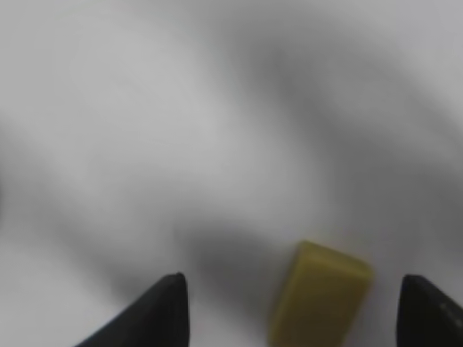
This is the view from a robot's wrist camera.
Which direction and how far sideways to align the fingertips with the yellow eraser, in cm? Right: 0.8 centimetres.
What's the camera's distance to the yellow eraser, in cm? About 12.6 centimetres.
